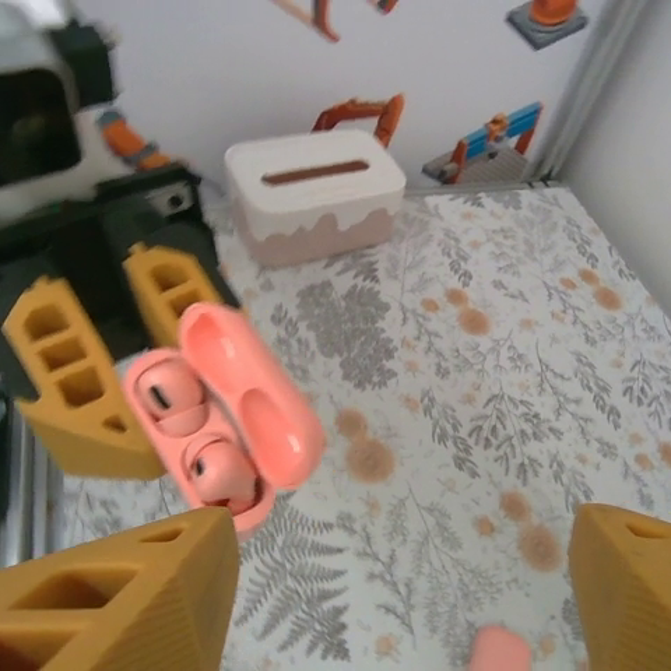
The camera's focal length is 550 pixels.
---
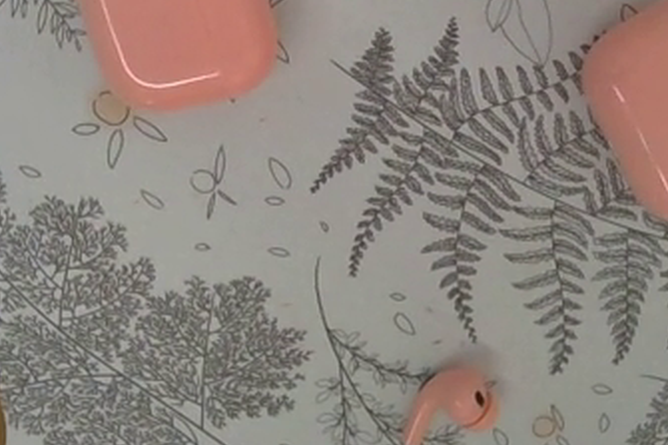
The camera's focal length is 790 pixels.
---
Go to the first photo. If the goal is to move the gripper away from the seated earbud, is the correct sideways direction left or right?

right

